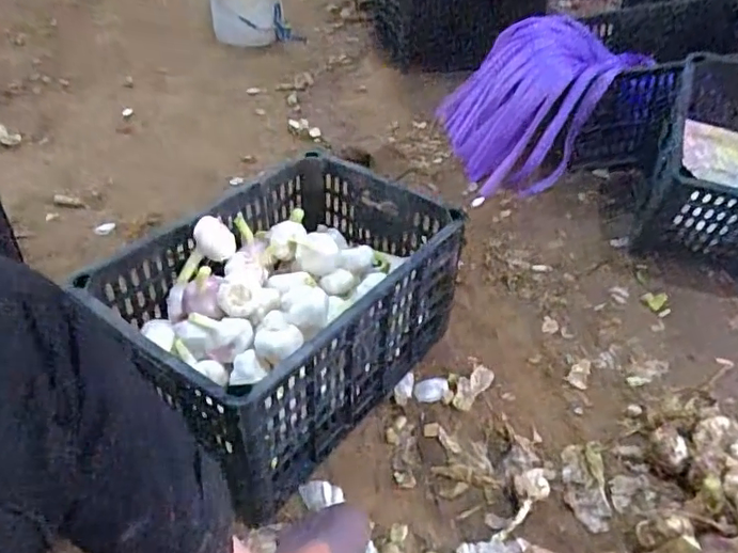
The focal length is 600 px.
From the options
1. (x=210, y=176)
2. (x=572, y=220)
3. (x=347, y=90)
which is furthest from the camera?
(x=347, y=90)

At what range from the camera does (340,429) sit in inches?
31.78

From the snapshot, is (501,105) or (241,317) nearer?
(241,317)

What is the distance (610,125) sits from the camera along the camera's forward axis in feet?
3.94

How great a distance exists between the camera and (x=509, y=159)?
4.186 feet

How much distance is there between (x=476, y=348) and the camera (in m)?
0.96

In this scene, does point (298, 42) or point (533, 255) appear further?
point (298, 42)

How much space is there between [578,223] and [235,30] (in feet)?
4.84

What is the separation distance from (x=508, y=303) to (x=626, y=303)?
19.7 cm

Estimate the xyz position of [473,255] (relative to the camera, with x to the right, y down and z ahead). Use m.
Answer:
(0.198, -0.039, 1.132)

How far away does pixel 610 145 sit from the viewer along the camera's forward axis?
3.967ft

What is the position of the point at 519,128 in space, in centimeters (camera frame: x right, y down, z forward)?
(32.5, -32.0, 129.5)

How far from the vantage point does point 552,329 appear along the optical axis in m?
0.99

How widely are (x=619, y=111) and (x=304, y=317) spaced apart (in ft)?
2.71

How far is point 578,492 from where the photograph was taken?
2.479 ft

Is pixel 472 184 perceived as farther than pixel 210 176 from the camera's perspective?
No

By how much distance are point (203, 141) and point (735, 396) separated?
1358mm

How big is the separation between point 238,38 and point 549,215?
1.43 metres

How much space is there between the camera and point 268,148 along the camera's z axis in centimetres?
150.7

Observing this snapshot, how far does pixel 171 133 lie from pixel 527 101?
0.94 metres

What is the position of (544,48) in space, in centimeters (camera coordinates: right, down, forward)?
(38.0, -49.5, 130.1)

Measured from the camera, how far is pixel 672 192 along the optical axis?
1.04 metres

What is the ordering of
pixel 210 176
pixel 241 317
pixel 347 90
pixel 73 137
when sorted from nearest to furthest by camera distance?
pixel 241 317 → pixel 210 176 → pixel 73 137 → pixel 347 90
